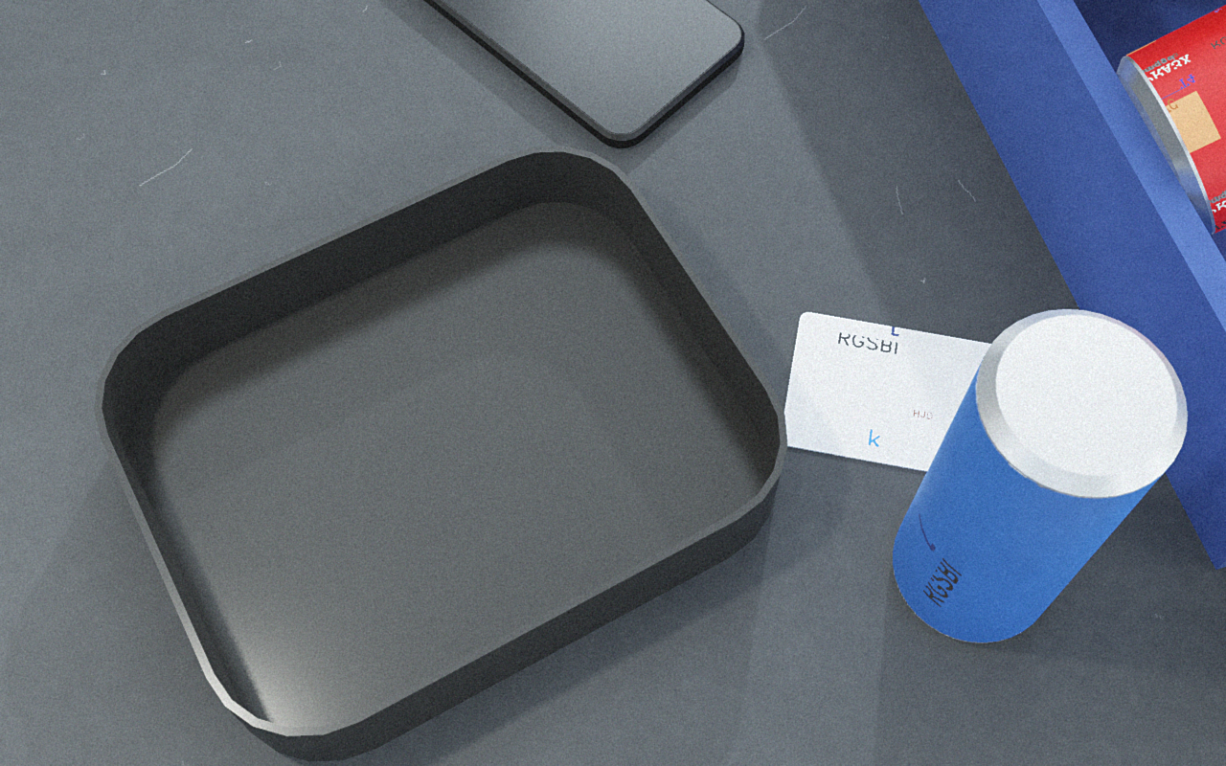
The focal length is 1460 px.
- At what distance from the camera does the tray near column 437, row 448 appear? Tell me briefly.
- Somewhere near 503 mm.
- At what distance from the camera does the card near column 875, row 390 appear? Tell me briefly.
- Somewhere near 516 mm.
- At what distance from the camera does the can near column 1036, row 471 appear? Tell me briefly.
- Somewhere near 360 mm.
- At what distance from the camera does the point at column 678, row 366 appear? Tell me briefly.
- Somewhere near 517 mm.
- At what distance from the camera does the point at column 1163, row 405 appear? Tell me briefly.
- Somewhere near 365 mm.
